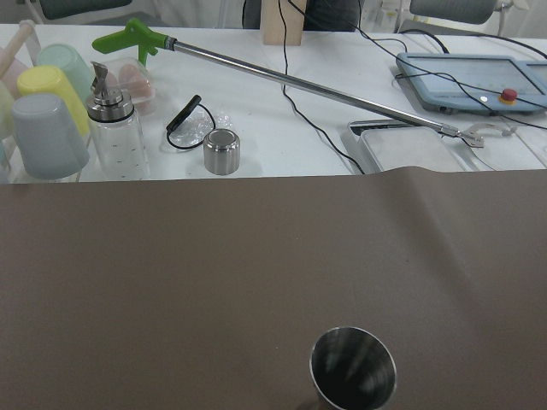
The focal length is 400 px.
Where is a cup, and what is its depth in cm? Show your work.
Pixel: (49, 143)
Edges: (33, 94), (62, 177)
Span in the image = sqrt((62 - 33)^2 + (177 - 94)^2) = 88 px
True span: about 10.0 cm
Depth = focal length * true span / span in the image = 400 * 10.0 / 88 = 45.5 cm
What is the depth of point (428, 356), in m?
0.34
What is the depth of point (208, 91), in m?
0.80
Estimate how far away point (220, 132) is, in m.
0.62
